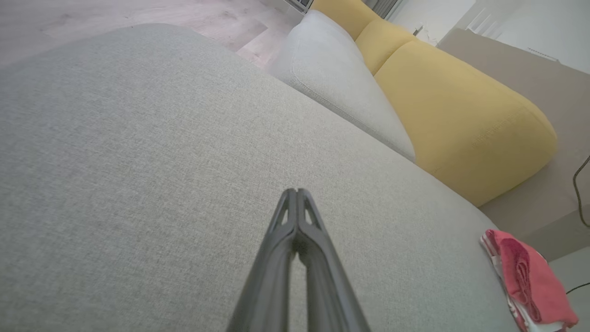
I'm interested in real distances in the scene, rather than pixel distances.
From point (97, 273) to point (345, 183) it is 10 inches.
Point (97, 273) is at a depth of 5 inches.
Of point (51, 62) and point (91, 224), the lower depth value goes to point (91, 224).
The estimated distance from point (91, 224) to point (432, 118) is 41 inches.
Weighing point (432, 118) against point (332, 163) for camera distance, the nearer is point (332, 163).
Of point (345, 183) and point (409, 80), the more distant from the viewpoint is point (409, 80).
